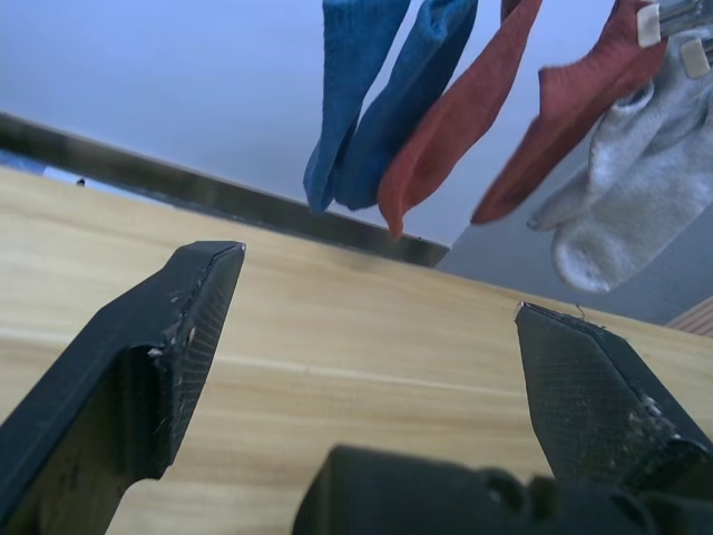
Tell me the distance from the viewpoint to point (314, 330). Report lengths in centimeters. 27.6
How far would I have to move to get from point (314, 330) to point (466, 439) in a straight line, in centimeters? 11.0
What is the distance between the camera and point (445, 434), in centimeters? 25.0
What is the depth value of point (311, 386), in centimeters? 25.0
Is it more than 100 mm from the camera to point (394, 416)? yes
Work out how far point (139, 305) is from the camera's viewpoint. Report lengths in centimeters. 6.7
